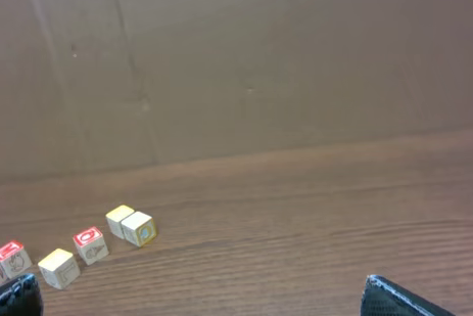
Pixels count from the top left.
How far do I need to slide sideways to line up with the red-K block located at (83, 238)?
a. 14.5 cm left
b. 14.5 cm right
a
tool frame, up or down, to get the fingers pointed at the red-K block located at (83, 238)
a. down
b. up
a
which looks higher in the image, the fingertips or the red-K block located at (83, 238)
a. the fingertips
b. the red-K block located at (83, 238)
b
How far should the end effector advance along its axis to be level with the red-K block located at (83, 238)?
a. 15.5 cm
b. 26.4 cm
b
